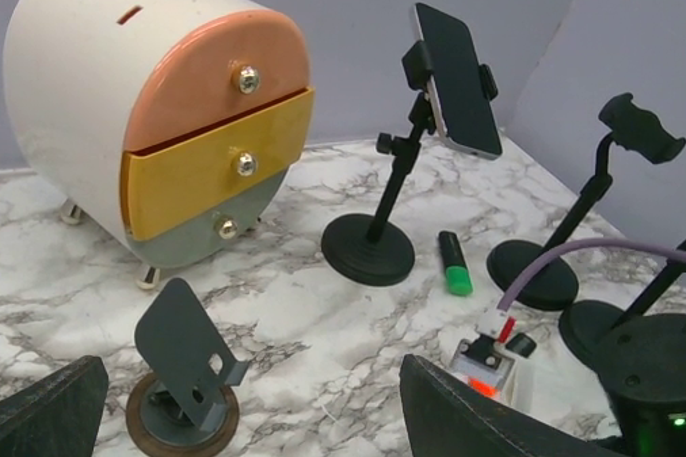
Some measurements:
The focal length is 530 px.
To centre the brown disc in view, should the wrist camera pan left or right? left
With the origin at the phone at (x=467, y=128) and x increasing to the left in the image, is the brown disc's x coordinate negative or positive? positive
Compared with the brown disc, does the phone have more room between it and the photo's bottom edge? yes
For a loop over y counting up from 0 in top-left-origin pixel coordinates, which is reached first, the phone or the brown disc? the phone
